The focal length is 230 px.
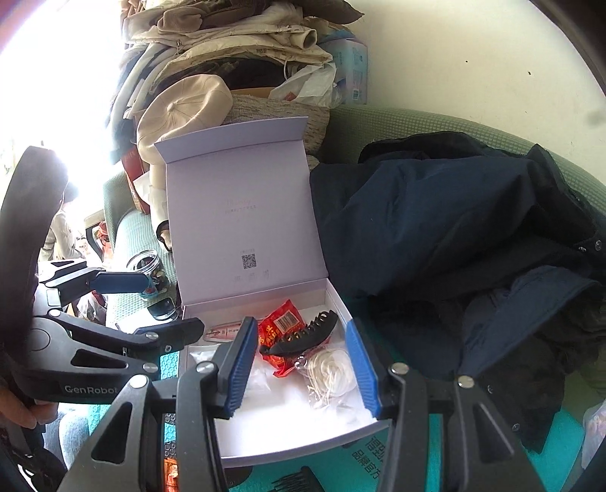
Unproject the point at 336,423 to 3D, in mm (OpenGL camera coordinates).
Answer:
(40, -188, -221)

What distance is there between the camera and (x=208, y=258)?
12.48 inches

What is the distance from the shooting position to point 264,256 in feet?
1.091

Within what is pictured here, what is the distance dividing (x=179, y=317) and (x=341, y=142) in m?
0.570

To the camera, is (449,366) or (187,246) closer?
(449,366)

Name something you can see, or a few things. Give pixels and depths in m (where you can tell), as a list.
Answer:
- beige cap (181, 110): 0.328 m
- black comb (295, 481)

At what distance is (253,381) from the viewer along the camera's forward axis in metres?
0.271

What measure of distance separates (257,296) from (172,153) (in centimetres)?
25.6

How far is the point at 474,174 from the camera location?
0.170m

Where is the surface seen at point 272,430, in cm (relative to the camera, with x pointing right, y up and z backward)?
(-3.3, -19.5, -21.6)

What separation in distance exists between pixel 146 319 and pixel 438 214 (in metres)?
0.474

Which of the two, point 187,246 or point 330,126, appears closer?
point 187,246

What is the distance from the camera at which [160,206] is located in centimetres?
44.2

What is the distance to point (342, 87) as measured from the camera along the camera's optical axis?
1.849ft

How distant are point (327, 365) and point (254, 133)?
32.8 centimetres

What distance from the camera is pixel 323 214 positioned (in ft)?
1.025

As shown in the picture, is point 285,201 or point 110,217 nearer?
point 285,201

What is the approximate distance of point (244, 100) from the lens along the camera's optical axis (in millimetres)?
398
